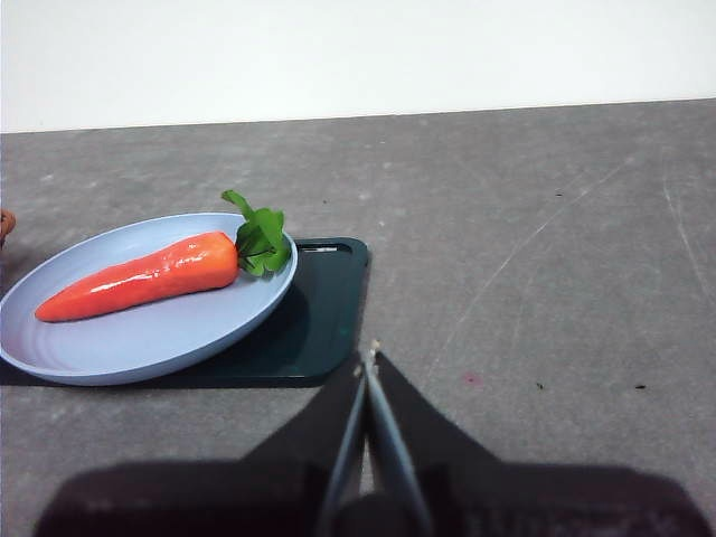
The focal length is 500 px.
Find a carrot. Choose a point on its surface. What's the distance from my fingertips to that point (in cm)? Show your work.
Where the fingertips would meet: pixel (370, 388), depth ≈ 12.3 cm
Carrot: pixel (203, 262), depth ≈ 34.9 cm
Forward = object depth − fingertip depth = 34.9 − 12.3 = 22.6 cm
Right of the fingertips ≈ -11.4 cm
Down from the fingertips ≈ -3.3 cm
Straight-line distance = √(forward² + right² + down²) = √(22.6² + (-11.4)² + (-3.3)²) = 25.5 cm
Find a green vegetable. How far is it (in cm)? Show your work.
Pixel: (264, 252)
Edge pixels: (236, 235), (282, 223)
Size in the image = √((282 − 236)² + (235 − 223)²) = 48 px
Real size ≈ 3.4 cm
Depth = focal length × real size / size in the image = 500 × 3.4 / 48 = 35.4 cm
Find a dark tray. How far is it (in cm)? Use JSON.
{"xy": [307, 336], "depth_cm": 32.7}
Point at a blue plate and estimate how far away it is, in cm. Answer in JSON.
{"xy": [142, 341], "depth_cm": 32.9}
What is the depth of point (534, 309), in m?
0.340
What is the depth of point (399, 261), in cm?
40.4
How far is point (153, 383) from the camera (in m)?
0.305
